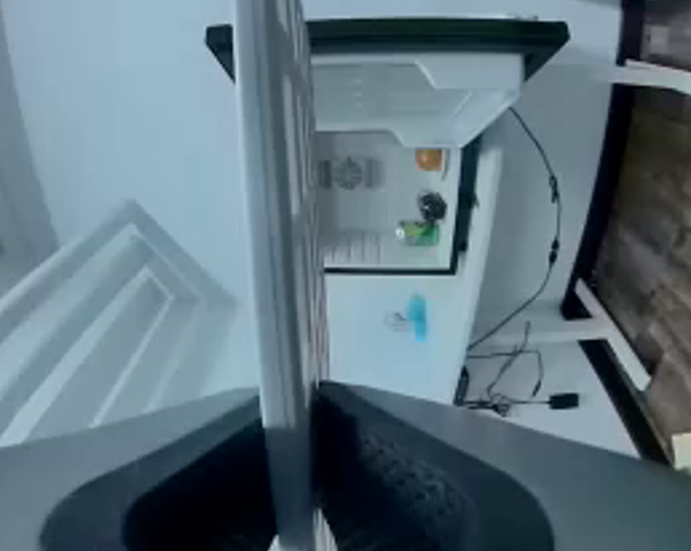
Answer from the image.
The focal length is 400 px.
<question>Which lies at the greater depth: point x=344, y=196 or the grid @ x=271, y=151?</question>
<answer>Point x=344, y=196</answer>
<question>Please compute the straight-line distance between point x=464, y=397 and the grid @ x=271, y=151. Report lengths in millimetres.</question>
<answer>~1279 millimetres</answer>
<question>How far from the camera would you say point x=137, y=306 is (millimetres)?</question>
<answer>~1688 millimetres</answer>
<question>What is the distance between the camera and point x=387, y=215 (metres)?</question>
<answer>~1.196 metres</answer>
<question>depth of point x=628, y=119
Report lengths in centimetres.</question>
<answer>~126.0 centimetres</answer>
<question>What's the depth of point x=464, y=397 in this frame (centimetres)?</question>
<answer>~123.3 centimetres</answer>
